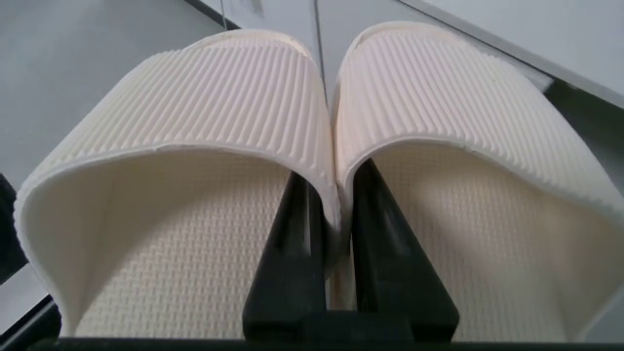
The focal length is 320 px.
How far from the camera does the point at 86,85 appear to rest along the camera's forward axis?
4.915ft

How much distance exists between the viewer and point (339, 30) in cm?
41.6

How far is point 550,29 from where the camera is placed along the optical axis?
27.0cm

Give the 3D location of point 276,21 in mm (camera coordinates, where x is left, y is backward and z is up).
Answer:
(120, -1143, 543)

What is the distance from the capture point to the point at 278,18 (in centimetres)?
112.0

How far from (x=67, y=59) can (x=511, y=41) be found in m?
1.933

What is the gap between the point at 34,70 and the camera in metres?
1.560

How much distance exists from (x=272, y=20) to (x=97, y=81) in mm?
928

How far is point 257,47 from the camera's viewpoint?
6.21 inches

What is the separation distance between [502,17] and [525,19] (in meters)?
0.018

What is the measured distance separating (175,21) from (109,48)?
35.0 centimetres

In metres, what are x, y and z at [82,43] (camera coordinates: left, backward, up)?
(1.127, -1.587, 0.649)

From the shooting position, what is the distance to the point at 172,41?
1.484 m

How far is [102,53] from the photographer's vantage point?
1.544 m

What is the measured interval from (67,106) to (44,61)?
0.372 m

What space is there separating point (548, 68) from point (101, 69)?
176.2cm

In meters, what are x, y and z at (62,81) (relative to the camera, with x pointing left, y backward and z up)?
(1.173, -1.521, 0.441)

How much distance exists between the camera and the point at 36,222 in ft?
0.338
